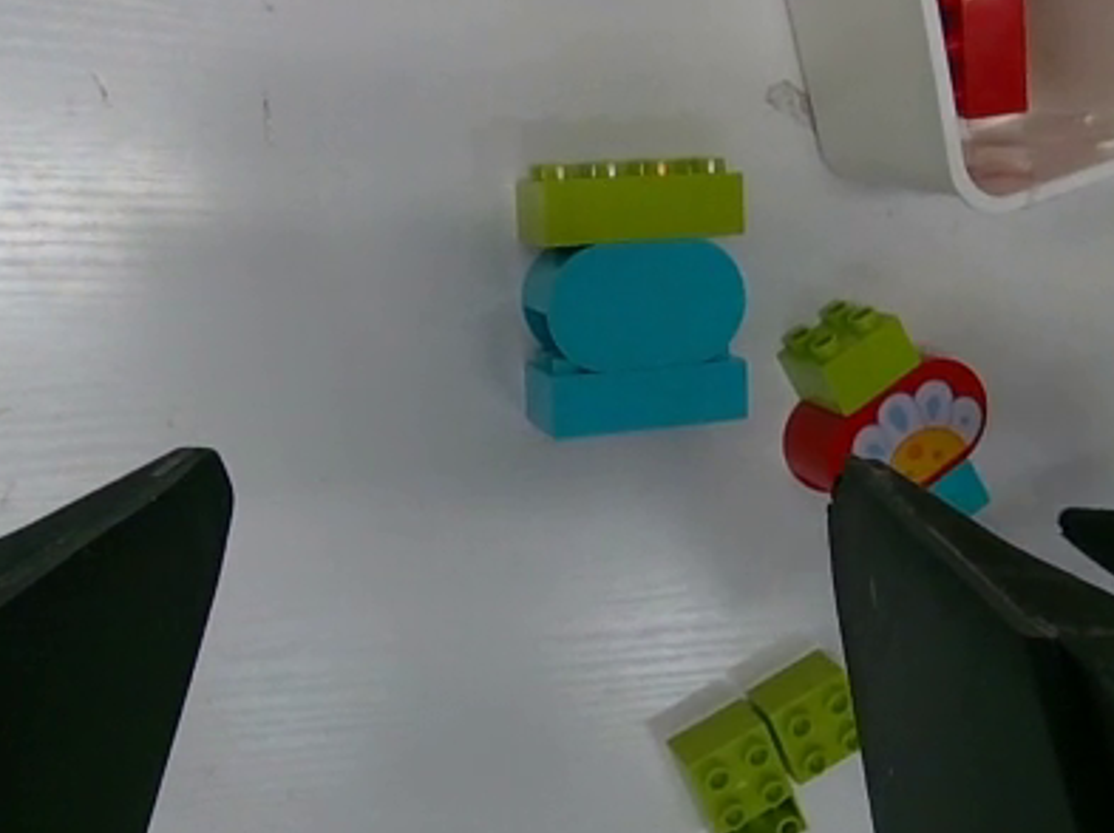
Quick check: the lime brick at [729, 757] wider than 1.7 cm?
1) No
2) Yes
2)
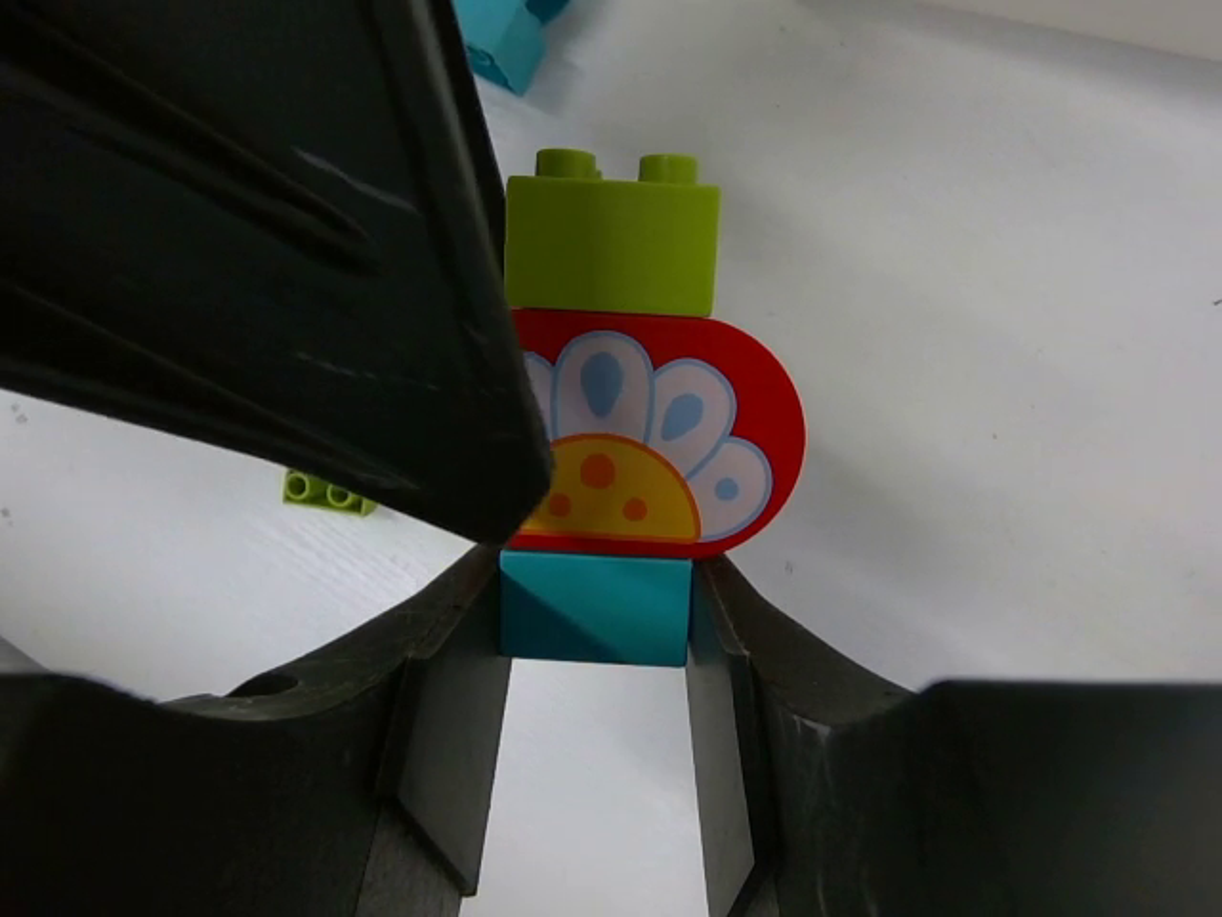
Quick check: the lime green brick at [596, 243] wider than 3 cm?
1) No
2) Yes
1)
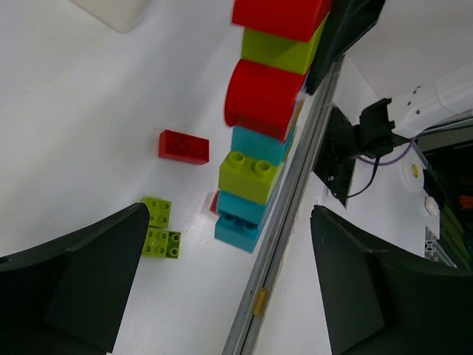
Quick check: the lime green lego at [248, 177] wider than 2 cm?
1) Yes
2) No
1)
